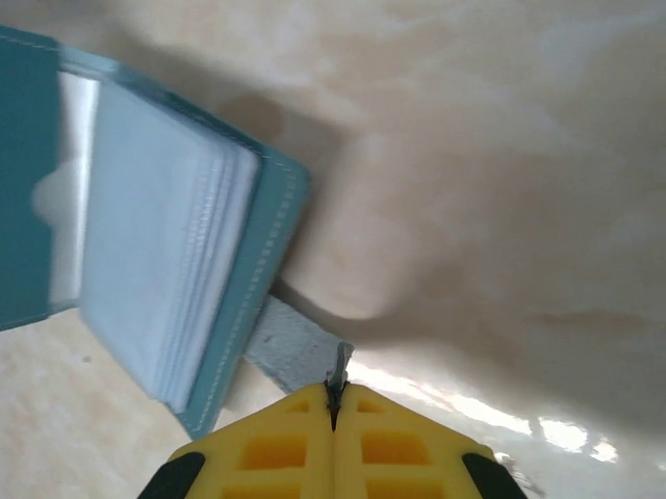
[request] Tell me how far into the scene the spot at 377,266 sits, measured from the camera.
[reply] 11.8 centimeters
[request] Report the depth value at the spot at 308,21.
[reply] 11.7 centimeters
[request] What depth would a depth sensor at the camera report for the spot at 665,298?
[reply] 8.9 centimeters
